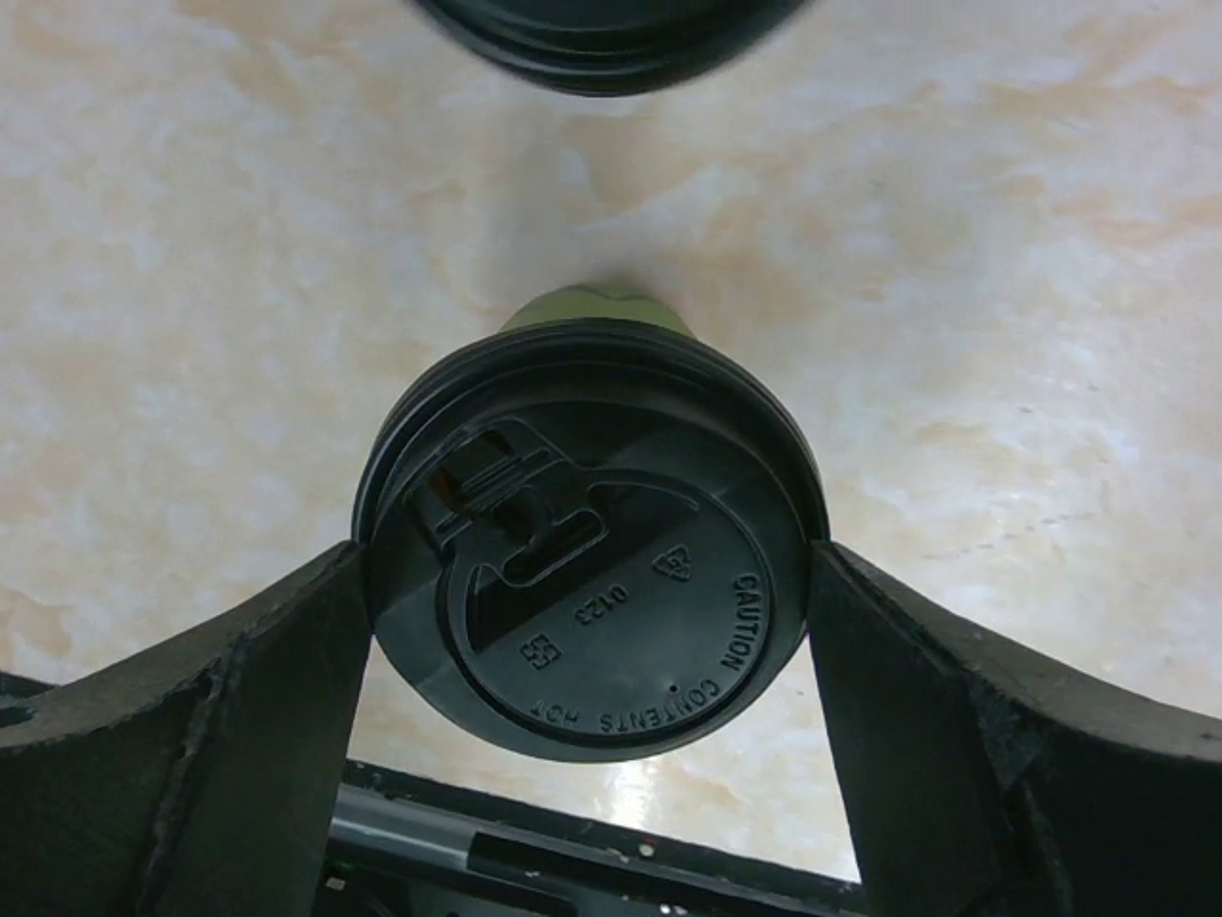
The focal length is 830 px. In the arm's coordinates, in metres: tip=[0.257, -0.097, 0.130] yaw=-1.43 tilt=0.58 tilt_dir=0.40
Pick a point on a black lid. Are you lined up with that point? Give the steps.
Black lid: pixel (589, 501)
Going straight down, the gripper lands at: (588, 565)
Gap right in the image ≈ 0.001 m
Gap up in the image ≈ 0.016 m
Image right, in the arm's axes = (cos(yaw), sin(yaw)) = (cos(-1.43), sin(-1.43)) = (0.140, -0.990)
Image up, in the arm's axes = (-sin(yaw), cos(yaw)) = (0.990, 0.140)
Move = gap right × image right + gap up × image up = 0.001 × (0.140, -0.990) + 0.016 × (0.990, 0.140) = (0.016, 0.001) m
Goal = tip + move = (0.257, -0.097) + (0.016, 0.001) = (0.273, -0.096) m
Length of the move = √(0.016² + 0.001²) = 0.016 m
Lined up (within 0.02 m)? 0.016 < 0.02, so yes
